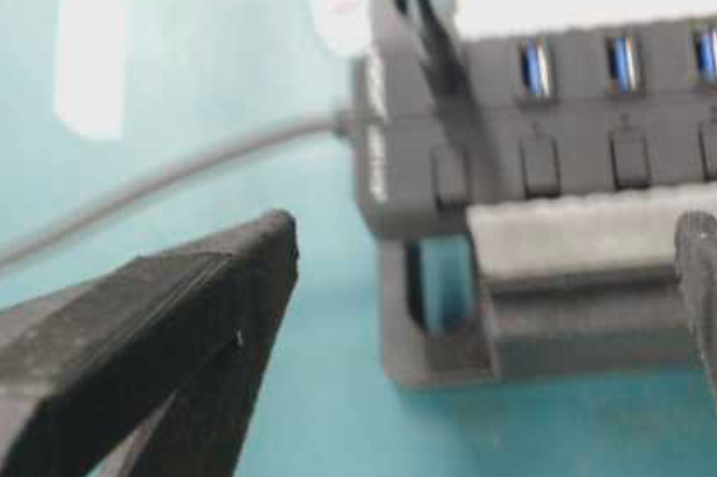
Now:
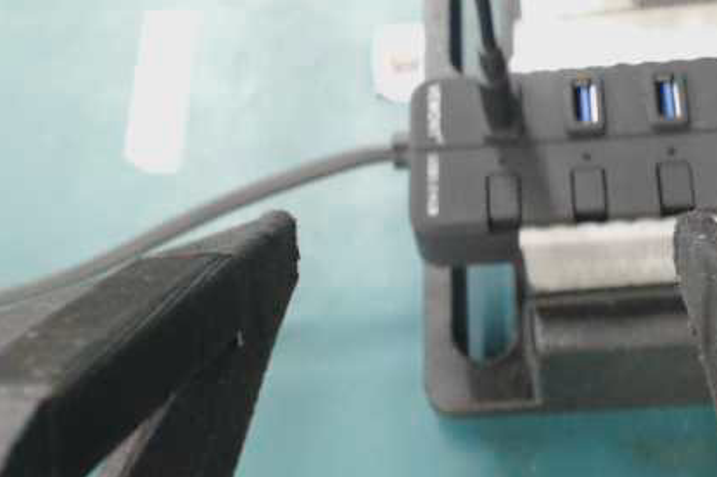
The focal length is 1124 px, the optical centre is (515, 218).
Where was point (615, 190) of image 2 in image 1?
[567, 164]
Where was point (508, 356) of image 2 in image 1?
[466, 331]
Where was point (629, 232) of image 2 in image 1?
[583, 209]
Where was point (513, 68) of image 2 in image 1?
[459, 26]
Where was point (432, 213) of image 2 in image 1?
[378, 191]
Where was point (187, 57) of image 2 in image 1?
[116, 7]
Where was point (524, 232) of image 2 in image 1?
[473, 211]
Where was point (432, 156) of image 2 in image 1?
[376, 130]
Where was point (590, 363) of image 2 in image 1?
[546, 343]
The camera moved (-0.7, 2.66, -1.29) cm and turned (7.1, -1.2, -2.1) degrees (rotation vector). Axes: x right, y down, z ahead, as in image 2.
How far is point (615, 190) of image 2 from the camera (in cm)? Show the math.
Same point in image 1: (567, 164)
Lens distortion: small
With the camera's turn undone = (567, 164) rotated by (-7.1, 1.2, 2.1) degrees = (590, 306)
Disparity in y = 306 - 190 = 116 px
Pixels from centre = 306 - 218 = 88 px
Depth = (focal length * move down - pixels from centre * move ahead) / disparity = (1124 * 2.66 - 88 * (-1.29)) / 116 = (2989.84 - (-113.52)) / 116 = 3103.36 / 116 = 26.8 cm
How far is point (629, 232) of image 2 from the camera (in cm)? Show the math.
Same point in image 1: (583, 209)
Lens distortion: small
With the camera's turn undone = (583, 209) rotated by (-7.1, 1.2, 2.1) degrees = (605, 352)
Disparity in y = 352 - 232 = 120 px
Pixels from centre = 352 - 218 = 134 px
Depth = (focal length * move down - pixels from centre * move ahead) / disparity = (1124 * 2.66 - 134 * (-1.29)) / 120 = (2989.84 - (-172.86)) / 120 = 3162.7 / 120 = 26.4 cm
